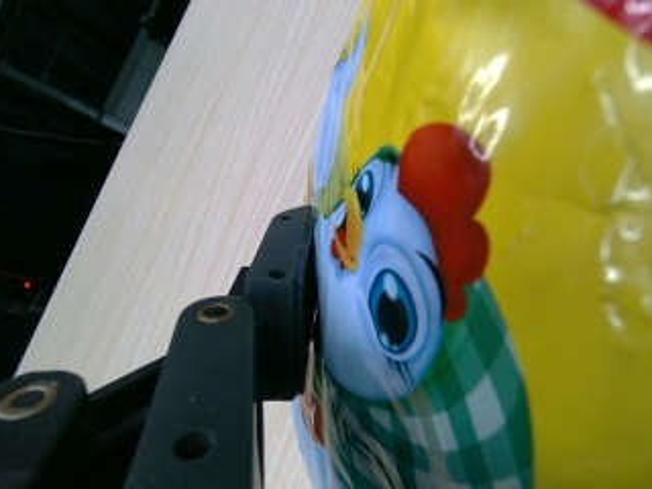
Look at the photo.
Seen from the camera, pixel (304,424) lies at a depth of 107 mm.
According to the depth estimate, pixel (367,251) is 77 mm from the camera.
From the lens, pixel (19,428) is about 61 mm away.
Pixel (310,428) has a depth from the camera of 103 mm.
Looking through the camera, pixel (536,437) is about 53 mm away.
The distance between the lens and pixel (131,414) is 78 mm.
